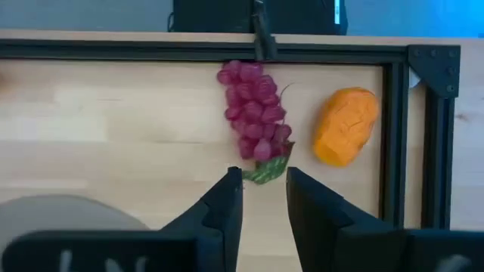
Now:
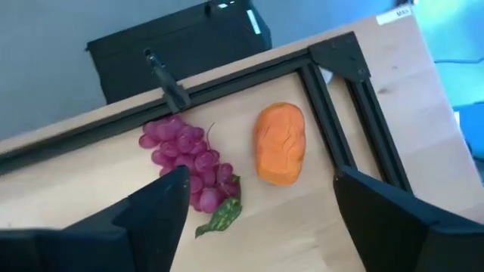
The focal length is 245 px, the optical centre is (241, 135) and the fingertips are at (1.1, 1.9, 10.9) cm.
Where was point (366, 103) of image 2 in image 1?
[440, 121]
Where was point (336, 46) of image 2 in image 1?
[435, 55]
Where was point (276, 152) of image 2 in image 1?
[341, 132]
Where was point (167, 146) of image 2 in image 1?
[245, 88]
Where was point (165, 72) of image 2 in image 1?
[266, 21]
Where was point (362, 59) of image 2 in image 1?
[457, 76]
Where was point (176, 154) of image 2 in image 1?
[250, 98]
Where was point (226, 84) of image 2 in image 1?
[315, 52]
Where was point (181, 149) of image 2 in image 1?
[258, 95]
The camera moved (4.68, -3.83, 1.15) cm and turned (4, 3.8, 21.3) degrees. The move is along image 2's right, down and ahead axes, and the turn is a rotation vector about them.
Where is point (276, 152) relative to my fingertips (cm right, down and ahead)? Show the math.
Same point in image 1: (341, 132)
Lens distortion: small
Without the rotation = (341, 132) rotated by (-4, -3.8, -21.3) degrees = (318, 116)
Disparity in x = 318 - 276 = 42 px
Pixels from centre = 318 - 241 = 77 px
Depth = (focal length · move right - pixels from centre · move ahead) / disparity = (245 · 4.68 - 77 · 1.15) / 42 = (1146.6 - 88.55) / 42 = 1058.05 / 42 = 25.2 cm
Right of the camera = (x - centre x) · depth / focal length = (276 - 241) · 25.2 / 245 = 3.6 cm
Down from the camera = (y - centre y) · depth / focal length = (152 - 135) · 25.2 / 245 = 1.7 cm
Offset = (right, down, depth) - fingertips = (3.6, 1.7, 25.2) - (1.1, 1.9, 10.9) = (2.5, -0.2, 14.3) cm
Between the fingers? no
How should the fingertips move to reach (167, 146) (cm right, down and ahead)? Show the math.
Same point in image 1: (245, 88)
Lens distortion: small
Without the rotation = (245, 88) rotated by (-4, -3.8, -21.3) degrees = (215, 110)
Disparity in x = 215 - 167 = 48 px
Pixels from centre = 215 - 241 = -26 px
Depth = (focal length · move right - pixels from centre · move ahead) / disparity = (245 · 4.68 - (-26) · 1.15) / 48 = (1146.6 - (-29.9)) / 48 = 1176.5 / 48 = 24.5 cm
Right of the camera = (x - centre x) · depth / focal length = (167 - 241) · 24.5 / 245 = -7.4 cm
Down from the camera = (y - centre y) · depth / focal length = (146 - 135) · 24.5 / 245 = 1.1 cm
Offset = (right, down, depth) - fingertips = (-7.4, 1.1, 24.5) - (1.1, 1.9, 10.9) = (-8.5, -0.8, 13.6) cm
Between the fingers? no
